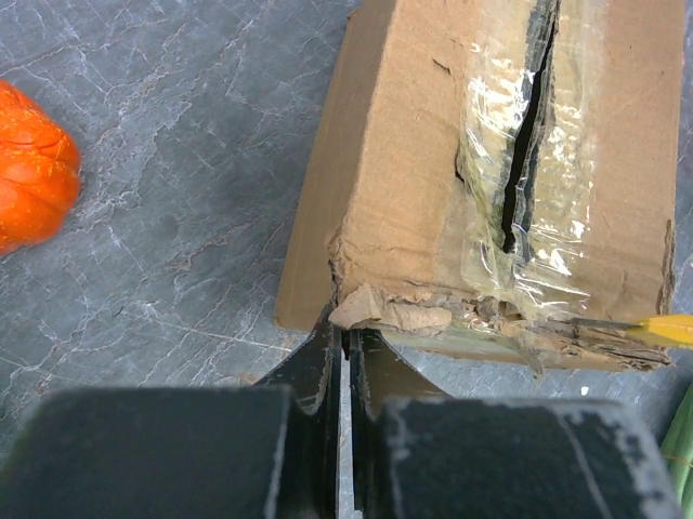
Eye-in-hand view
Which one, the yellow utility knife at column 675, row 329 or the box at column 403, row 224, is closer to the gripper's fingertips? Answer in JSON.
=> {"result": "box"}
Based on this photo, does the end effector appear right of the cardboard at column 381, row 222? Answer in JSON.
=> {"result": false}
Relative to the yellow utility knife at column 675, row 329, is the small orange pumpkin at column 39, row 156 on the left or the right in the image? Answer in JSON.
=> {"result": "left"}
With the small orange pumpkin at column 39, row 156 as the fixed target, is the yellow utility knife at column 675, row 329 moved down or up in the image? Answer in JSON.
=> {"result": "up"}
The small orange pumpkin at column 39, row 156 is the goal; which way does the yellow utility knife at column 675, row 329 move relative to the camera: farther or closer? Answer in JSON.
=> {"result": "farther"}
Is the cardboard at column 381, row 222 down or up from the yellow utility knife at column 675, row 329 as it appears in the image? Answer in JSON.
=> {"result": "up"}
